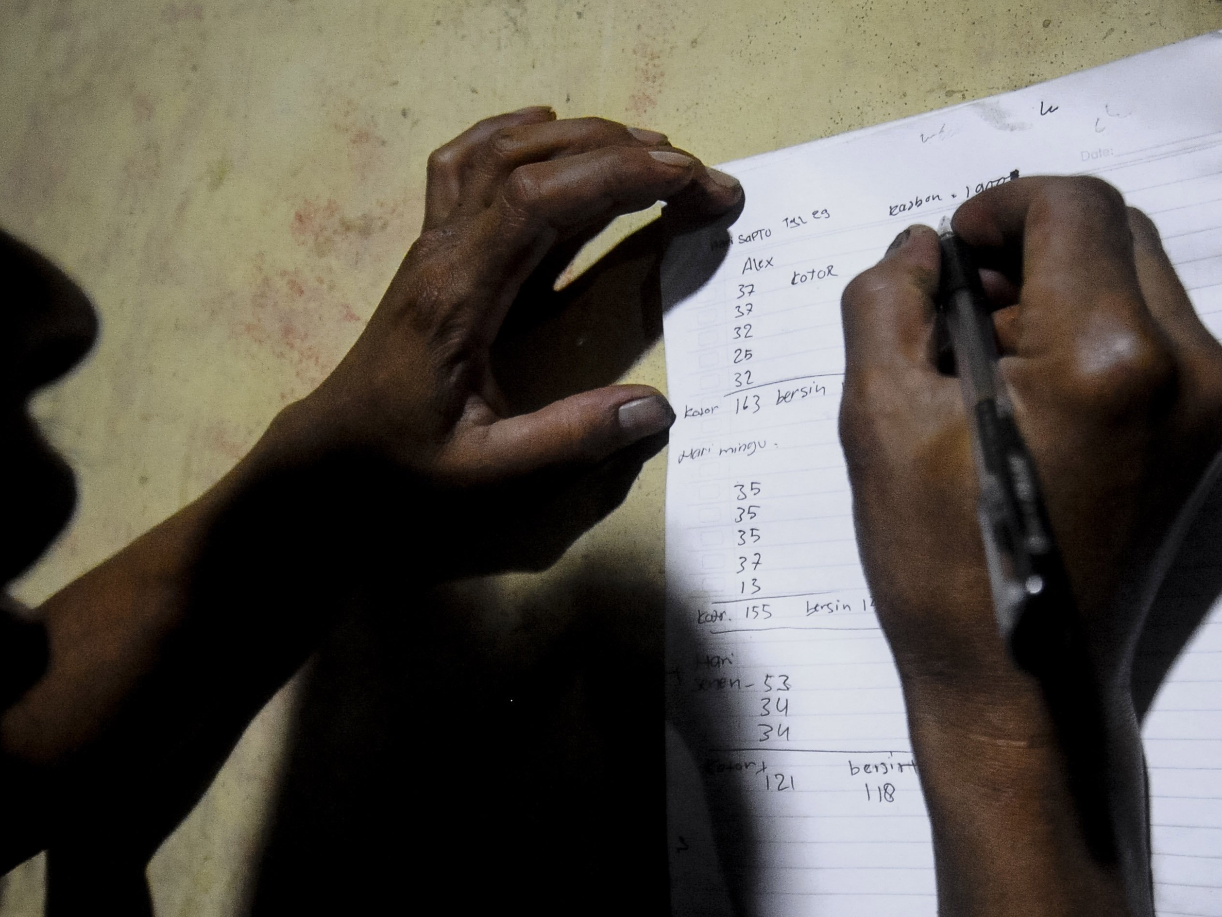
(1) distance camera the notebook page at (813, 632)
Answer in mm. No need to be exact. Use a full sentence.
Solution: Looking through the camera, the notebook page at (813, 632) is about 307 millimetres away.
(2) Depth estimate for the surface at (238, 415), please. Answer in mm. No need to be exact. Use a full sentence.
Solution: Measured from the camera, the surface at (238, 415) is 408 millimetres away.
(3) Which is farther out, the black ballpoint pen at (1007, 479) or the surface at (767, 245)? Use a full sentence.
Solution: Comparing the black ballpoint pen at (1007, 479) with the surface at (767, 245), the object at greater depth is the surface at (767, 245).
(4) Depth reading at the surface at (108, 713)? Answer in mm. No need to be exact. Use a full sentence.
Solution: The z-distance from the camera to the surface at (108, 713) is 352 millimetres.
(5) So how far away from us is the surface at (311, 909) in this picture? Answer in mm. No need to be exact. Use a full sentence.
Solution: The depth at the surface at (311, 909) is 358 millimetres.
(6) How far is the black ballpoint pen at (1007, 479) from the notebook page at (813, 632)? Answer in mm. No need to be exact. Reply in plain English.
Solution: Straight-line distance, the black ballpoint pen at (1007, 479) to the notebook page at (813, 632): 93 millimetres.
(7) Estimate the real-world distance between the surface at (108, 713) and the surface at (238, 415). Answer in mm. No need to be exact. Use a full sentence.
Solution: Measured point to point, the surface at (108, 713) and the surface at (238, 415) are 108 millimetres apart.
